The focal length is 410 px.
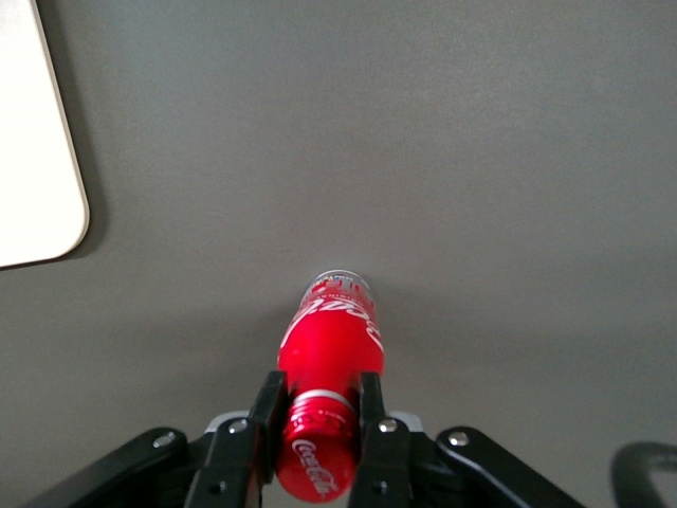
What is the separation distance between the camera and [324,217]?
0.279 metres

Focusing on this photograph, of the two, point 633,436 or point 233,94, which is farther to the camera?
point 633,436

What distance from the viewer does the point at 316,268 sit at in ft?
0.932

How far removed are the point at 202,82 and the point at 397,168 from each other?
14.1cm

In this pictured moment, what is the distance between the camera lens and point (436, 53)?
26.3cm

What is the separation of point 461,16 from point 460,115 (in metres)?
0.062

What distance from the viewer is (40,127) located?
0.875 feet

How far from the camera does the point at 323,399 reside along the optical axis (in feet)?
0.411

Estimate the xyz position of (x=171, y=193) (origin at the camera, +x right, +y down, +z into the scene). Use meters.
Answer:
(-0.117, -0.042, 0.278)

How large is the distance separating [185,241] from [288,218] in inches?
2.91

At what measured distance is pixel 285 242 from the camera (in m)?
0.282

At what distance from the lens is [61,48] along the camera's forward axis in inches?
10.37

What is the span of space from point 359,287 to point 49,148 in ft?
0.739

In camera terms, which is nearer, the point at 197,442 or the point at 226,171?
the point at 197,442

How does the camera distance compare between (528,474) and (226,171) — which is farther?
(226,171)

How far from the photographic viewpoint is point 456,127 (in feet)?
0.885

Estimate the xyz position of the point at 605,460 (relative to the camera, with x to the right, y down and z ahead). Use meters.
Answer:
(0.200, 0.157, 0.307)

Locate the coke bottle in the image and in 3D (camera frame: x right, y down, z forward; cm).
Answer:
(331, 349), at (-0.4, 3.6, 15.4)
